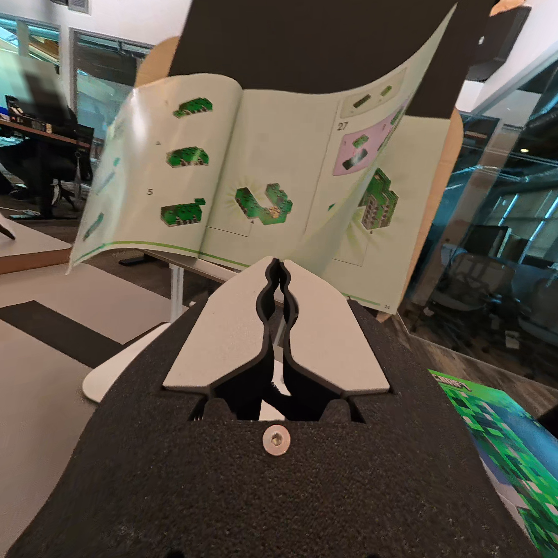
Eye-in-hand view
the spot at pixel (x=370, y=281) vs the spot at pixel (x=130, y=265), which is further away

The spot at pixel (x=130, y=265)

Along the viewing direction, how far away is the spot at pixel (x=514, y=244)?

407 centimeters

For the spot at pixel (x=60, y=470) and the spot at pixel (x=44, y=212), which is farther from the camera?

The spot at pixel (x=44, y=212)

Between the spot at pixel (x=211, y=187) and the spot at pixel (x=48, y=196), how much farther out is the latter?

225 centimeters

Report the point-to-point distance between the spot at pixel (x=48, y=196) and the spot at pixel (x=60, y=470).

336 centimeters

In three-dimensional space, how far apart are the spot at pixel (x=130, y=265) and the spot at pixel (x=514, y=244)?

578 centimeters

